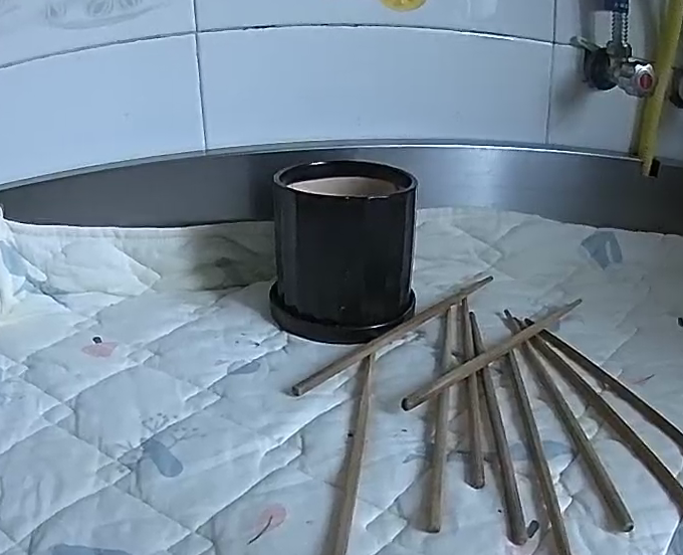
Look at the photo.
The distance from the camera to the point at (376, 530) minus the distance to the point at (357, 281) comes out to -15.2 centimetres.
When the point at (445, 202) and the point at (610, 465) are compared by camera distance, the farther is the point at (445, 202).
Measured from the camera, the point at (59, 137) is 49.3 centimetres away.
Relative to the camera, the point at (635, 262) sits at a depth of 58.9 centimetres.
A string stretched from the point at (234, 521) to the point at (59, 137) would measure 37.5 centimetres.
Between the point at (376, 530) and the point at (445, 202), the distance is 35.9 centimetres.
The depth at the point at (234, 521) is 28.7 centimetres.
